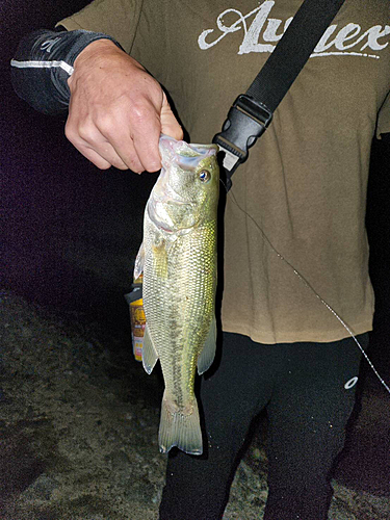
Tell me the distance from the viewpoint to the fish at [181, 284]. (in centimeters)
~45.9 cm.
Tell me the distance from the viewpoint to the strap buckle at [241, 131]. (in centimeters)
~50.6 cm.
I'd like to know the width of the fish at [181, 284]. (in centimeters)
~8.1 cm.
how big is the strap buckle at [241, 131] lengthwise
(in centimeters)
~10.0 cm.
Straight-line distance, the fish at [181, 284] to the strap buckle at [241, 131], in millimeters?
~181 mm.
